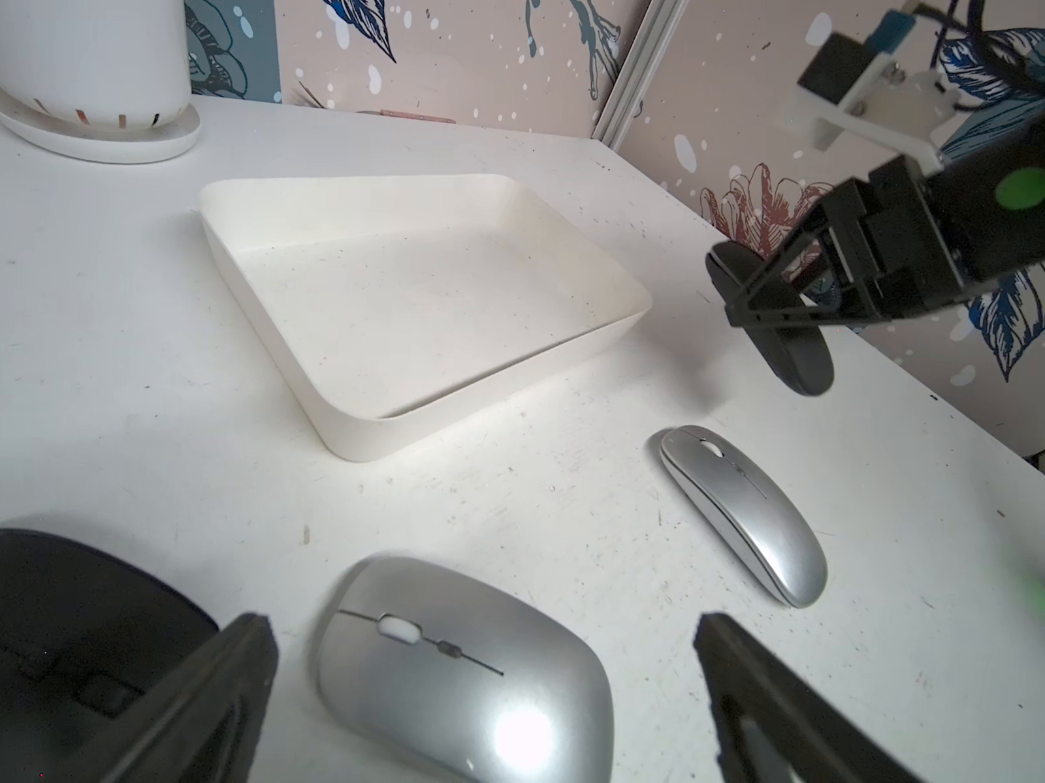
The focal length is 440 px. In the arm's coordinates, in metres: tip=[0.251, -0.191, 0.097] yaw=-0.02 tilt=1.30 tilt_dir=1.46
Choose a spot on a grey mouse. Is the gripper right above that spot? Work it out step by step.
Grey mouse: at (453, 673)
Spot straight below the gripper: (421, 712)
Error right in the image: about 0.010 m
Error up in the image: about 0.010 m
Image right, in the arm's axes = (cos(yaw), sin(yaw)) = (cos(-0.02), sin(-0.02)) = (1.000, -0.020)
Image up, in the arm's axes = (-sin(yaw), cos(yaw)) = (0.020, 1.000)
Move = error right * image right + error up * image up = 0.010 * (1.000, -0.020) + 0.010 * (0.020, 1.000) = (0.010, 0.010) m
Target = tip + move = (0.251, -0.191) + (0.010, 0.010) = (0.261, -0.181) m
Distance to move = sqrt(0.010^2 + 0.010^2) = 0.014 m
Lined up (within 0.02 m)? 0.014 < 0.02, so yes
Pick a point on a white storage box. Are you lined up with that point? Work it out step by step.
White storage box: at (423, 291)
Spot straight below the gripper: (421, 712)
Error right in the image: about -0.023 m
Error up in the image: about 0.237 m
Image right, in the arm's axes = (cos(yaw), sin(yaw)) = (cos(-0.02), sin(-0.02)) = (1.000, -0.020)
Image up, in the arm's axes = (-sin(yaw), cos(yaw)) = (0.020, 1.000)
Move = error right * image right + error up * image up = -0.023 * (1.000, -0.020) + 0.237 * (0.020, 1.000) = (-0.018, 0.237) m
Target = tip + move = (0.251, -0.191) + (-0.018, 0.237) = (0.233, 0.046) m
Distance to move = sqrt((-0.018)^2 + 0.237^2) = 0.238 m
Lined up (within 0.02 m)? 0.238 >= 0.02, so no
